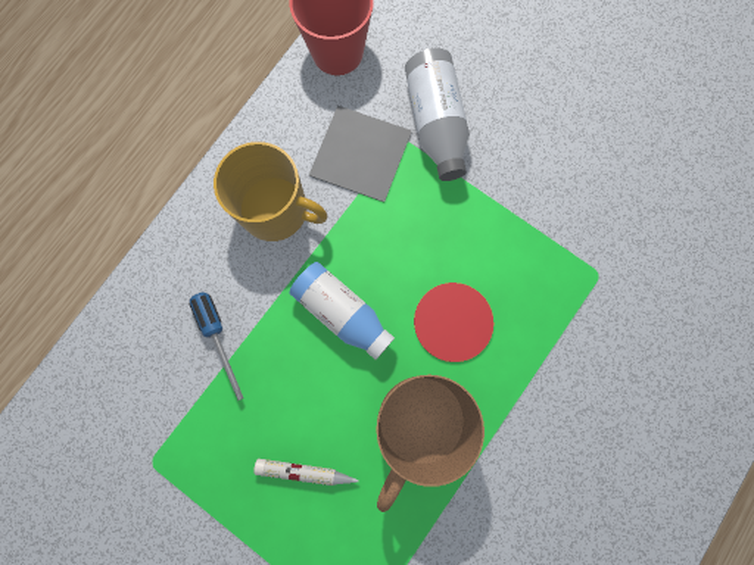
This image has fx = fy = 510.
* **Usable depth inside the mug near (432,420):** 8.9 centimetres
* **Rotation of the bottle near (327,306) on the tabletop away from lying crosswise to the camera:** 41°
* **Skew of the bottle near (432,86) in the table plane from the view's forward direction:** 10°
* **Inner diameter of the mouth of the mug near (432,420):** 9.0 centimetres
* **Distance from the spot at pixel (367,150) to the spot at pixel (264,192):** 12.6 centimetres
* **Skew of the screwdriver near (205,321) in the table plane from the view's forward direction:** 25°
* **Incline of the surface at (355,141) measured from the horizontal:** 0°
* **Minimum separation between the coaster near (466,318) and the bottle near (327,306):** 2.8 centimetres
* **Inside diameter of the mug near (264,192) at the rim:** 7.7 centimetres
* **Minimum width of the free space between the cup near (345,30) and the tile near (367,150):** 3.9 centimetres
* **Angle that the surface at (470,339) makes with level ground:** 0°
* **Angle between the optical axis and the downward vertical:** 10°
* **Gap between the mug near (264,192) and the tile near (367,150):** 1.7 centimetres
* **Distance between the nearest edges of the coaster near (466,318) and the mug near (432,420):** 2.2 centimetres
